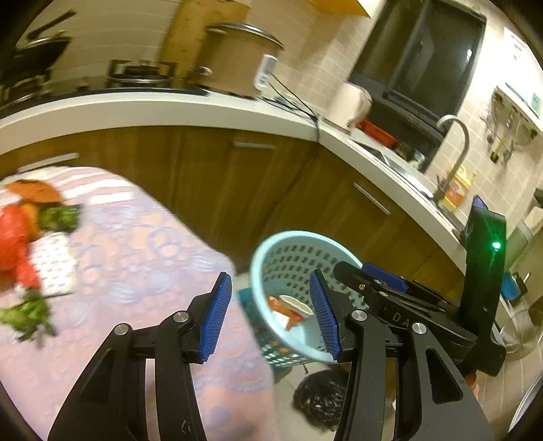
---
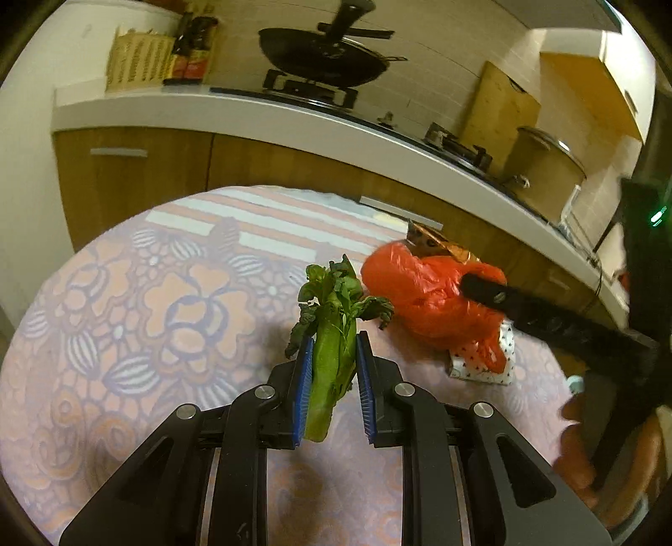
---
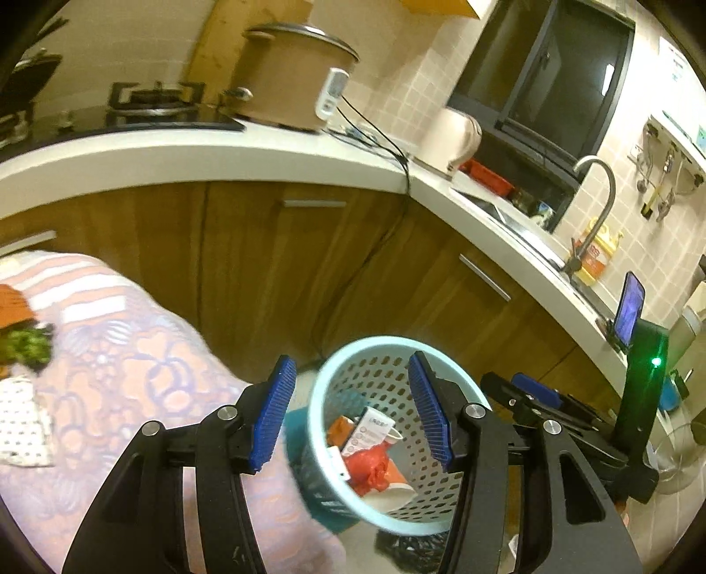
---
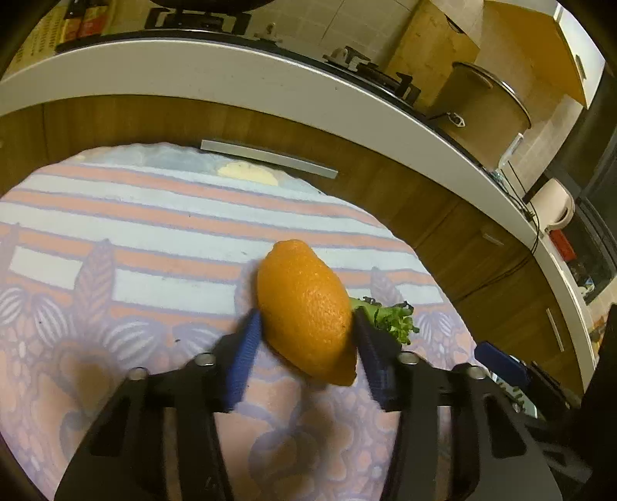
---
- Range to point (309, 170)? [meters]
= 0.235
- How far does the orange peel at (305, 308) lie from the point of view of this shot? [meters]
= 0.109
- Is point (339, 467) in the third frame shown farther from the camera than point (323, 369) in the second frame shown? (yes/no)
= Yes.
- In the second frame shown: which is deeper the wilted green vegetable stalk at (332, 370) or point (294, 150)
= point (294, 150)
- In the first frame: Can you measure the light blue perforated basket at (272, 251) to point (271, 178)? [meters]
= 0.348
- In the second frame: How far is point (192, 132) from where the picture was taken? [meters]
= 0.272
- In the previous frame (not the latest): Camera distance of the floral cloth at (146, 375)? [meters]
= 0.155
